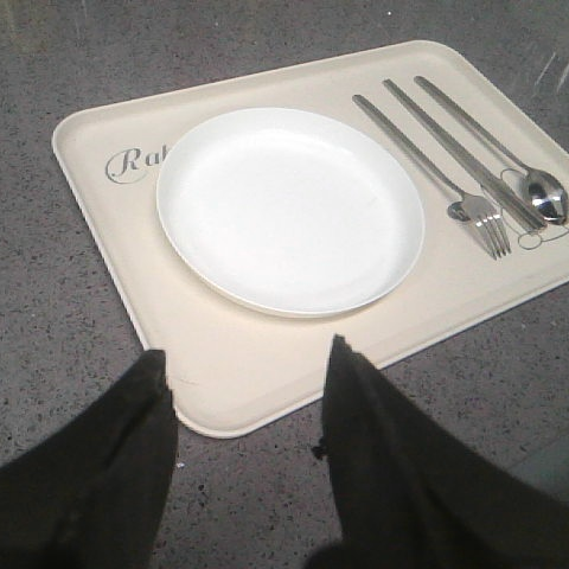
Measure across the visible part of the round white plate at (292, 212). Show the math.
Real size ≈ 18.1 cm
Opposite edges: (159, 180), (421, 245)
Size in the image = √((421 − 159)² + (245 − 180)²) = 270 px
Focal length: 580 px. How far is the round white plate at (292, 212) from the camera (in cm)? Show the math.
Distance = focal length × real size ÷ size in the image = 580 × 18.1 ÷ 270 = 38.9 cm
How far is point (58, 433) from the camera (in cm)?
8.4
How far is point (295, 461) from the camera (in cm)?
30.7
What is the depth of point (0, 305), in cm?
33.9
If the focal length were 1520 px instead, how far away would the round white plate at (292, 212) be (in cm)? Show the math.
Distance = focal length × real size ÷ size in the image = 1520 × 18.1 ÷ 270 = 101.9 cm
